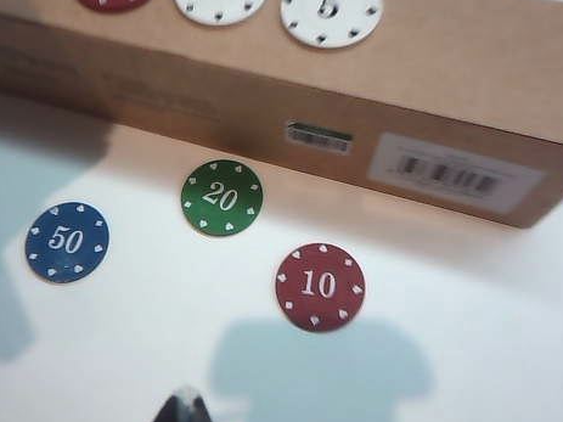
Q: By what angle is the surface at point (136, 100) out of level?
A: 88°
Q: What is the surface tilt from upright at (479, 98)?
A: 90°
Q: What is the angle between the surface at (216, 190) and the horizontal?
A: 1°
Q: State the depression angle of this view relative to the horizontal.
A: 69°
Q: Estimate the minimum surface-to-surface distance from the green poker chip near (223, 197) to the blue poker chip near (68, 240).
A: 36mm
